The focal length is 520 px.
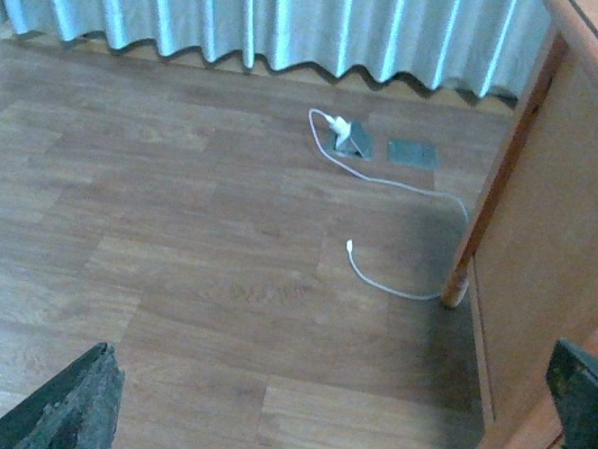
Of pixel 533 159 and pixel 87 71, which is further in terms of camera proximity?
pixel 87 71

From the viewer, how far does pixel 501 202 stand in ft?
2.47

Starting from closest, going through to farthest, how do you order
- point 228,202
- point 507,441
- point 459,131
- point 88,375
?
point 88,375 < point 507,441 < point 228,202 < point 459,131

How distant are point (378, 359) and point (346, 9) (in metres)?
1.07

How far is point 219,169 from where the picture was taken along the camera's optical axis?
1.22m

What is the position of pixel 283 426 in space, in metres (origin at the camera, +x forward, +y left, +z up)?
(0.718, 0.022, -0.285)

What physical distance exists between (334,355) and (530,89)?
469 millimetres

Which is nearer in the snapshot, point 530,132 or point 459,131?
point 530,132

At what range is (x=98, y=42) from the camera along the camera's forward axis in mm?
1718

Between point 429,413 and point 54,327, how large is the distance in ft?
1.97

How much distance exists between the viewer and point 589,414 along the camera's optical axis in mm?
86

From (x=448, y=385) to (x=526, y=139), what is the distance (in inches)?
15.02

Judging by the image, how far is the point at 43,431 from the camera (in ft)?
0.23

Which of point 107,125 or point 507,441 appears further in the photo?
point 107,125

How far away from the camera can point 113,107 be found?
1.40 metres

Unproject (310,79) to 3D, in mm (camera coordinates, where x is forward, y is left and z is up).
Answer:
(1670, -35, 452)

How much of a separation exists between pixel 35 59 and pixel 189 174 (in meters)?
0.78

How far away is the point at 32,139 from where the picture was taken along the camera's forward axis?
1239 mm

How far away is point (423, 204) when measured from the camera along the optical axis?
119.5 centimetres

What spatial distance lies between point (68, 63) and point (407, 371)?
4.487 ft

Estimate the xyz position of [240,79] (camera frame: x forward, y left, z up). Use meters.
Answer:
(1.613, 0.180, 0.439)

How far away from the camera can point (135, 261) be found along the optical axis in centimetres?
95.2

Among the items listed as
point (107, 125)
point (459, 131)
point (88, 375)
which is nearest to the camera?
point (88, 375)
